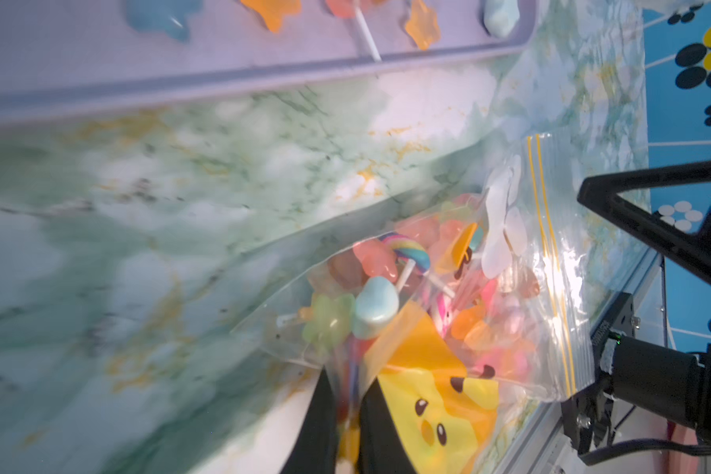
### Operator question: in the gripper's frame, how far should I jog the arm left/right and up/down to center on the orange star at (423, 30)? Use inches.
The alignment correction needed for the orange star at (423, 30) in the end effector's frame is 1.6 inches to the right and 4.3 inches up.

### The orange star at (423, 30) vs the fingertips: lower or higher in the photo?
In the photo, the orange star at (423, 30) appears higher than the fingertips.

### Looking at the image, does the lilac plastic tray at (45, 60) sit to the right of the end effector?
No

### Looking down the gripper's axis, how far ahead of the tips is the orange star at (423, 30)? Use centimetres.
Still 10.0 centimetres.

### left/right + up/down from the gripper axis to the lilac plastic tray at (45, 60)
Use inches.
The sideways and vertical offset from the gripper's axis to the lilac plastic tray at (45, 60) is 3.1 inches to the left and 3.6 inches up.

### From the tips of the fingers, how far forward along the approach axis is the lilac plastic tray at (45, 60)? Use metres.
Estimated 0.019 metres.

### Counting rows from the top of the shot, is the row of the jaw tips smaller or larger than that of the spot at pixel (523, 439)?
The row number is smaller for the jaw tips.

